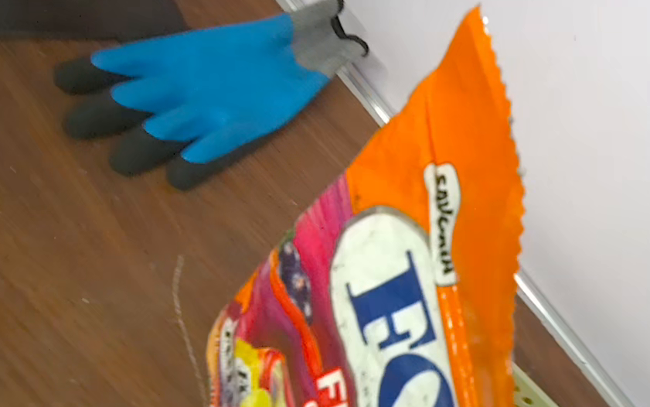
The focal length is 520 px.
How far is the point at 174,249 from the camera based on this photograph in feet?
1.45

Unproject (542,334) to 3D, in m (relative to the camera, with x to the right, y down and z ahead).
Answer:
(0.240, 0.136, 0.529)

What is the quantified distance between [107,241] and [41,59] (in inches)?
5.99

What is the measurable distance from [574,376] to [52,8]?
578 mm

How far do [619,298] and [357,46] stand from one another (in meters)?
0.35

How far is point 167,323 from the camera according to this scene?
1.342 ft

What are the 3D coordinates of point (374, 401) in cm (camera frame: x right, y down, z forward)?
(1.0, 3.6, 10.0)

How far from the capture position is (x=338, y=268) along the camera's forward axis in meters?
0.12

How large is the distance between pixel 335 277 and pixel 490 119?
5.2 centimetres

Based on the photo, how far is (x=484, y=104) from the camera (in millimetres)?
86

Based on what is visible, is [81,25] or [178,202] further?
[81,25]

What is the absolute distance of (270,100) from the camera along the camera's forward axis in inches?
20.52

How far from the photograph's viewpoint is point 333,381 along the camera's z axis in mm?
113

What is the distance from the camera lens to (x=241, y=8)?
0.62 m

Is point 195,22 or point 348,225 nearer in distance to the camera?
point 348,225

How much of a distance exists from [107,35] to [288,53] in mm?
146

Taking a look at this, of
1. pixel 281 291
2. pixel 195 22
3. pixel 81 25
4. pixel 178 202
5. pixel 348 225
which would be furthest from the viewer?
pixel 195 22

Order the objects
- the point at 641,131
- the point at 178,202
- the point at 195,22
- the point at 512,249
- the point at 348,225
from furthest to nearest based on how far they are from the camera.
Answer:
the point at 195,22, the point at 178,202, the point at 641,131, the point at 348,225, the point at 512,249

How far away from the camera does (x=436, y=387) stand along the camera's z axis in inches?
3.39

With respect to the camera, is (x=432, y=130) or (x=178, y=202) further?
(x=178, y=202)

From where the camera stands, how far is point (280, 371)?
13.7 centimetres

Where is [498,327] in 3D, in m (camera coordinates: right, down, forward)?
(0.027, 0.018, 0.075)
